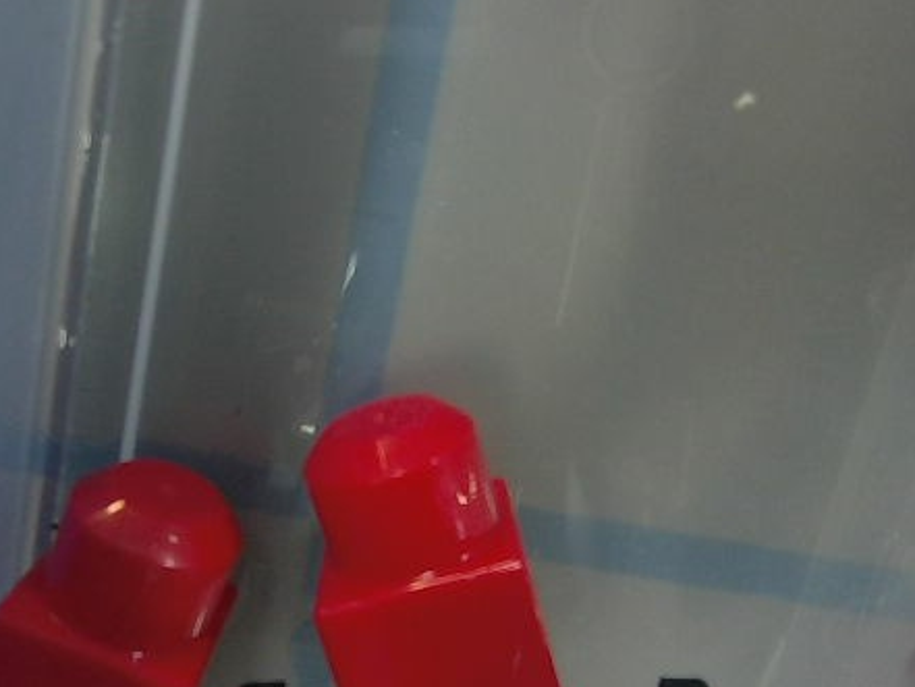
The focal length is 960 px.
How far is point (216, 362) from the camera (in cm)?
17.0
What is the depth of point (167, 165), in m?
0.159
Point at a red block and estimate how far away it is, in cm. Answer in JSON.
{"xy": [440, 658], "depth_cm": 13.8}
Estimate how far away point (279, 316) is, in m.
0.167
